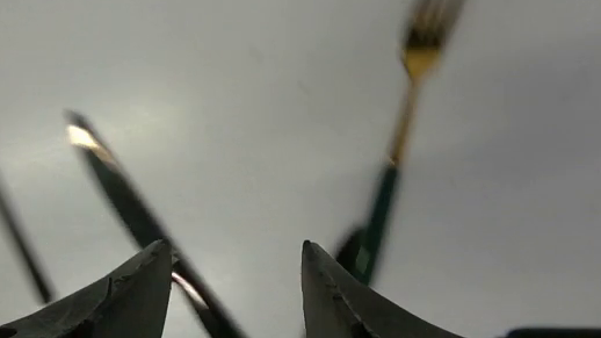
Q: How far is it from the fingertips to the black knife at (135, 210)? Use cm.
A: Distance is 16 cm.
